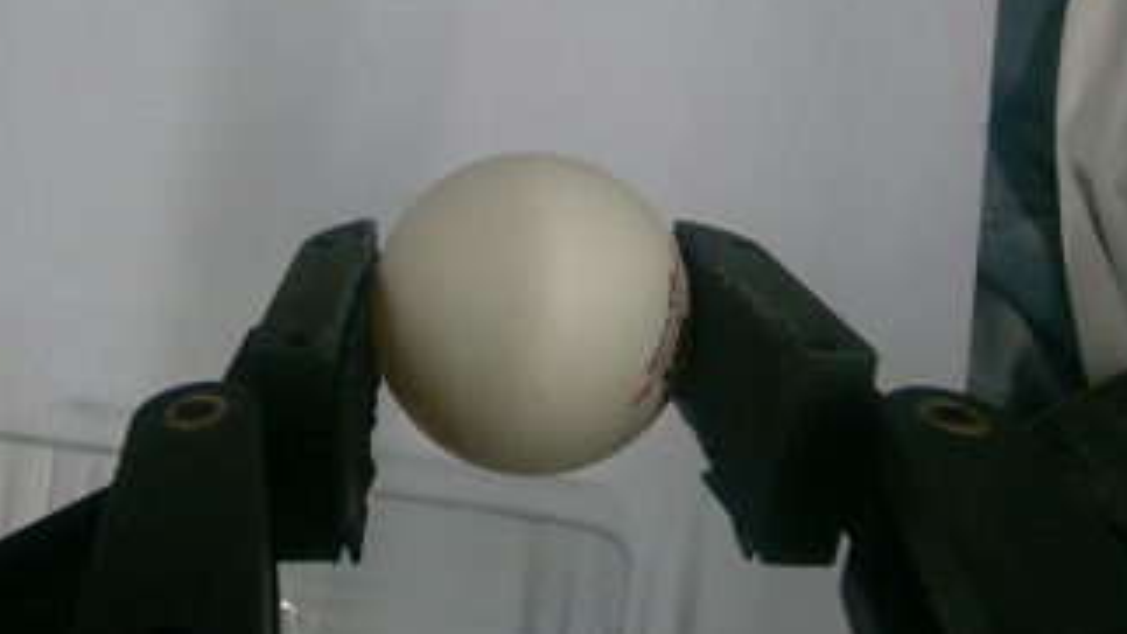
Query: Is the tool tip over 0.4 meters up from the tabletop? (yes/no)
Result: no
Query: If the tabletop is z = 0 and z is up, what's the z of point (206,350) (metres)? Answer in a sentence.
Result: Its height is 0.000 meters.
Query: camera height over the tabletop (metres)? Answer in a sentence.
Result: It's 0.328 meters up.
